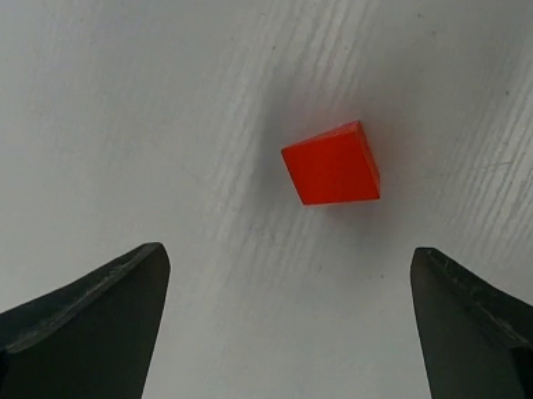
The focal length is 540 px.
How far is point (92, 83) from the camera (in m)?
0.221
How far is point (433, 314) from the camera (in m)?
0.128
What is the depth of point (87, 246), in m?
0.241
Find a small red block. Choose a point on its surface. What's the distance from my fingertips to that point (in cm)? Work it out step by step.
Where the fingertips would meet: at (288, 258), depth ~ 14.9 cm
Small red block: at (331, 167), depth ~ 20.4 cm
Forward = object depth - fingertip depth = 20.4 - 14.9 = 5.5 cm
Right of the fingertips ~ 1.4 cm
Down from the fingertips ~ -2.8 cm
Distance = sqrt(forward**2 + right**2 + down**2) = sqrt(5.5**2 + 1.4**2 + (-2.8)**2) = 6.3 cm
